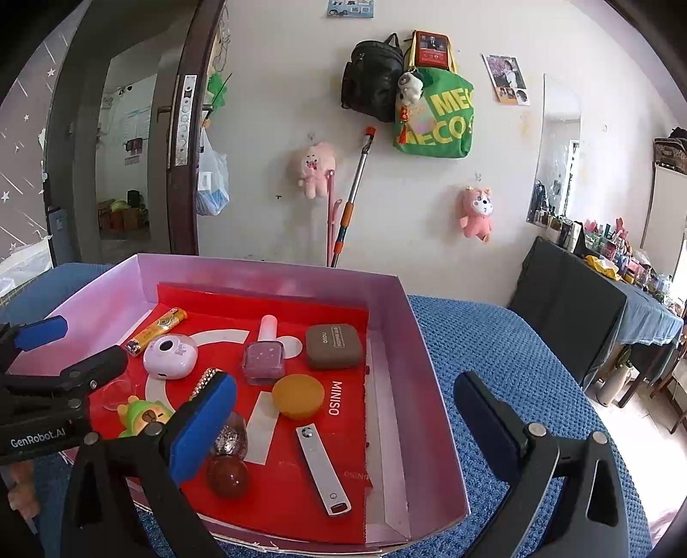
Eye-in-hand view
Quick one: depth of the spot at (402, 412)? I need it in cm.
About 16.9 cm
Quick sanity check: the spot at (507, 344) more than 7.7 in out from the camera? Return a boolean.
True
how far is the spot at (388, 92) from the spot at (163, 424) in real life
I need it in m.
About 1.042 m
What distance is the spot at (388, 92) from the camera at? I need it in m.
About 0.720 m
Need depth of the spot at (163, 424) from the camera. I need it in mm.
About 64 mm
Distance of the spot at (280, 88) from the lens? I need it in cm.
About 84.7 cm
